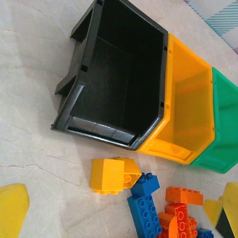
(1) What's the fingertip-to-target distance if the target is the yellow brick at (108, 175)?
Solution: 15.2 centimeters
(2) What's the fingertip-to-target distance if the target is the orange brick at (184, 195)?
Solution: 26.2 centimeters
